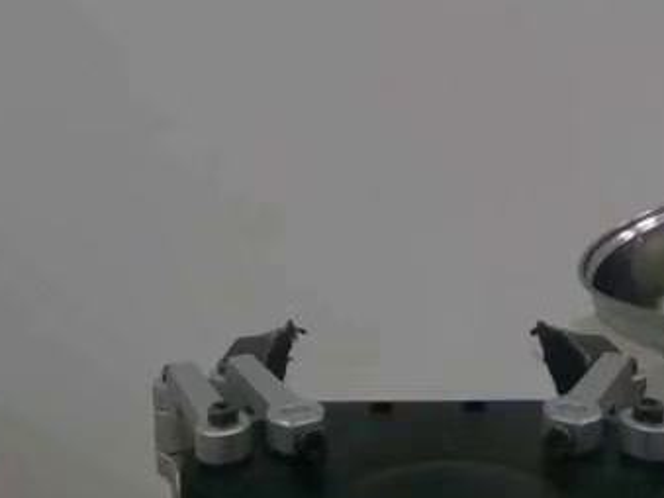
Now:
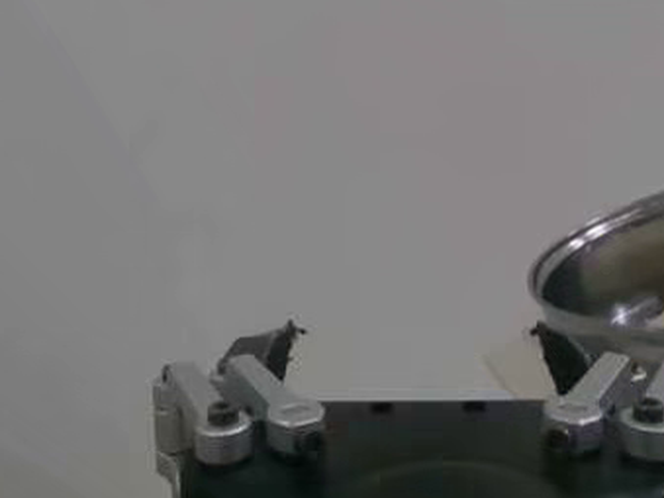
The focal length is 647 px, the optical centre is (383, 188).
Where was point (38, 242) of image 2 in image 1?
[79, 221]
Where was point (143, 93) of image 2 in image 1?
[187, 76]
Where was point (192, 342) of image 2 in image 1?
[228, 326]
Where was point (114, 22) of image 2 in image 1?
[160, 4]
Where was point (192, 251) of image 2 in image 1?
[231, 236]
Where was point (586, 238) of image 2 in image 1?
[637, 230]
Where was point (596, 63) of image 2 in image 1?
[643, 57]
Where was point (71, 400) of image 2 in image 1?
[107, 380]
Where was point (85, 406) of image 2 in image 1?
[120, 386]
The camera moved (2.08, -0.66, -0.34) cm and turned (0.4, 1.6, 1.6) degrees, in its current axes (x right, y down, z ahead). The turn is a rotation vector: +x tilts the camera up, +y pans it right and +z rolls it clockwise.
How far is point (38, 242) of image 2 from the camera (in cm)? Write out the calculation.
Match in image 1: (79, 221)
Lens distortion: small
Without the rotation = (79, 221) rotated by (-0.4, -1.6, -1.6) degrees = (58, 235)
Parallax in x = 58 - 38 = 20 px
Pixels from centre = 58 - 383 = -325 px
Depth = (focal length · move right - pixels from centre · move ahead) / parallax = (647 · 2.08 - (-325) · (-0.34)) / 20 = (1345.76 - 110.5) / 20 = 1235.26 / 20 = 61.8 cm
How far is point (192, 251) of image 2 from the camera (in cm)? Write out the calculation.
Match in image 1: (231, 236)
Lens distortion: small
Without the rotation = (231, 236) rotated by (-0.4, -1.6, -1.6) degrees = (213, 245)
Parallax in x = 213 - 192 = 21 px
Pixels from centre = 213 - 383 = -170 px
Depth = (focal length · move right - pixels from centre · move ahead) / parallax = (647 · 2.08 - (-170) · (-0.34)) / 21 = (1345.76 - 57.8) / 21 = 1287.96 / 21 = 61.3 cm
